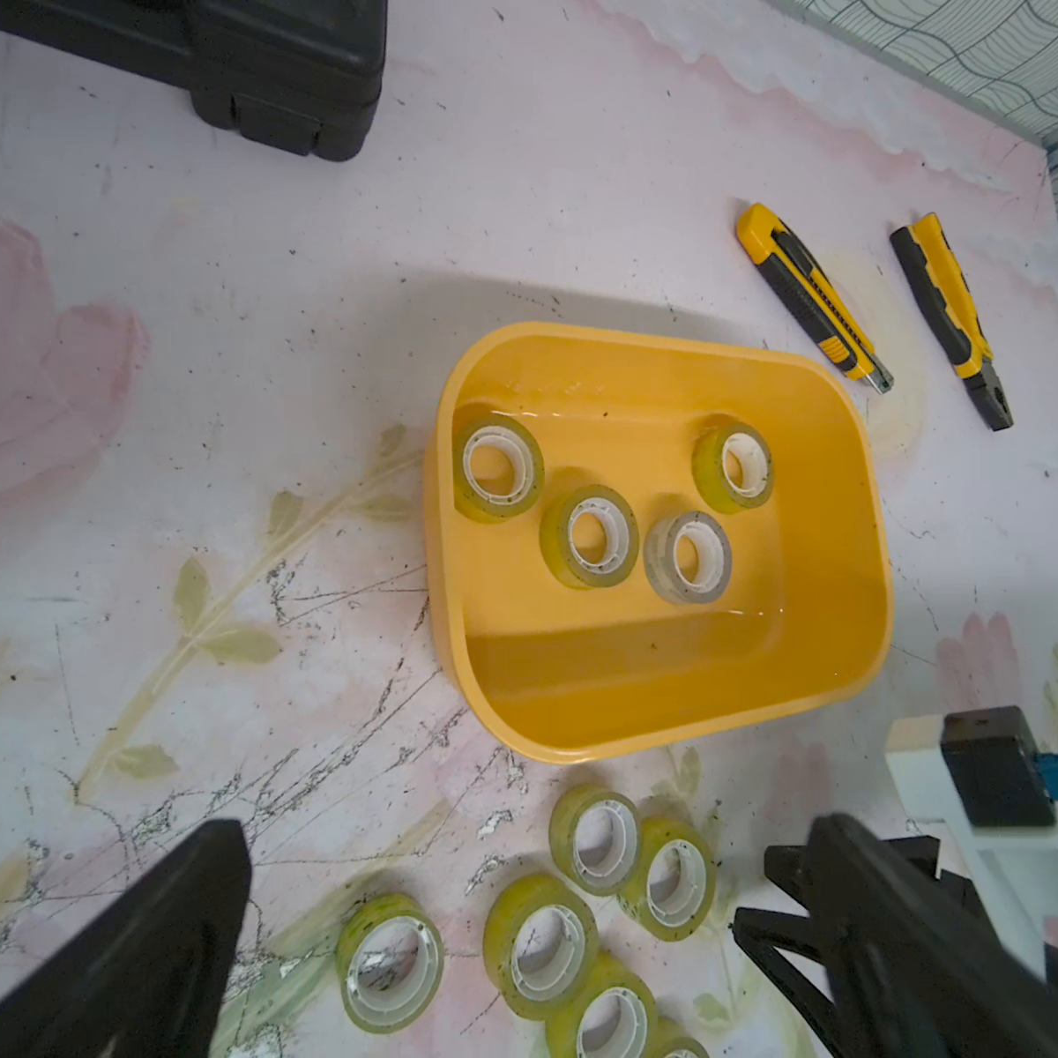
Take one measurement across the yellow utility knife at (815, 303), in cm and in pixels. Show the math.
Actual size: about 15.2 cm
Opposite edges: (746, 211), (882, 392)
Size in the image = sqrt((882 - 746)^2 + (392 - 211)^2) = 226 px
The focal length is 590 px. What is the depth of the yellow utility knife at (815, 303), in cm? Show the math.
Distance = focal length * actual size / size in the image = 590 * 15.2 / 226 = 39.7 cm
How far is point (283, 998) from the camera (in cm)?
22.5
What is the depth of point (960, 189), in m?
0.53
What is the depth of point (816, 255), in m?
0.43
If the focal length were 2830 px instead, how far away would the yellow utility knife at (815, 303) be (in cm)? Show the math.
Distance = focal length * actual size / size in the image = 2830 * 15.2 / 226 = 190.3 cm
